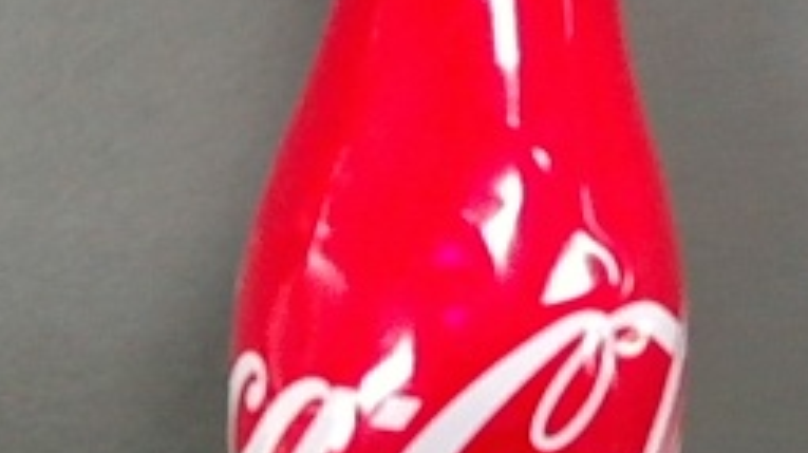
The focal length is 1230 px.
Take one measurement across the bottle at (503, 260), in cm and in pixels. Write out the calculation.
Real span ≈ 4.5 cm
Edge pixels: (249, 259), (677, 261)
Span in pixels = √((677 - 249)² + (261 - 259)²) = 428 px
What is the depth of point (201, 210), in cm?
18.6
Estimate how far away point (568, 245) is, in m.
0.120
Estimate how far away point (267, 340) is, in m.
0.125
